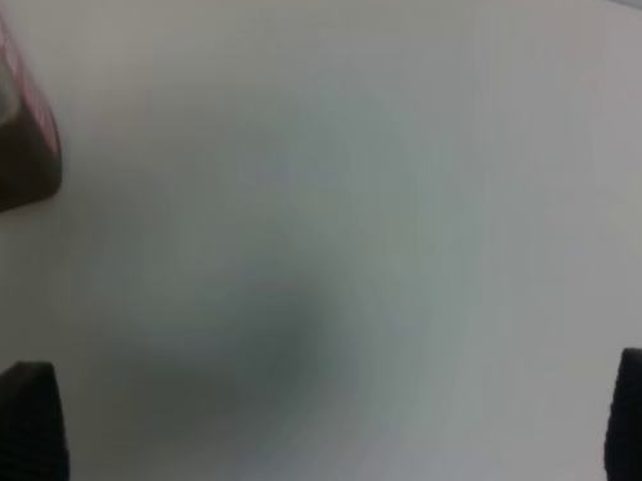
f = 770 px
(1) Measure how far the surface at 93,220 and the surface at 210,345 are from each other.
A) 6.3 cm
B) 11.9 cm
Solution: A) 6.3 cm
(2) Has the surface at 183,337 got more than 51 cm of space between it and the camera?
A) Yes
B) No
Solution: B) No
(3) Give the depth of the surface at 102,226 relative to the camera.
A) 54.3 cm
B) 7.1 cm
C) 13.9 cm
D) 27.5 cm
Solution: D) 27.5 cm
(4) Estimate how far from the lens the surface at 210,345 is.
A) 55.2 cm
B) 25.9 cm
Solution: B) 25.9 cm
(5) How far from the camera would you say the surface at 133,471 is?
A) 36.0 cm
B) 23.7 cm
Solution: B) 23.7 cm
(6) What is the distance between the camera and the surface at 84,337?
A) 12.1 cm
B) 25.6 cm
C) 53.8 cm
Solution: B) 25.6 cm
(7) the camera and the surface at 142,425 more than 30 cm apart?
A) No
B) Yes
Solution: A) No
